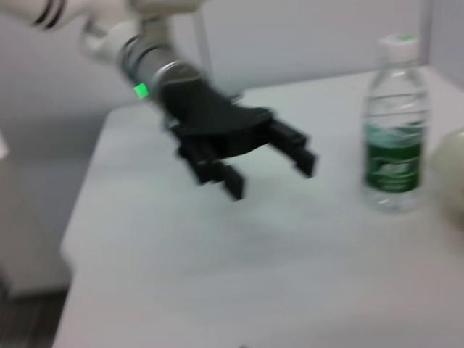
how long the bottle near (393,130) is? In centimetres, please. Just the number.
17.4
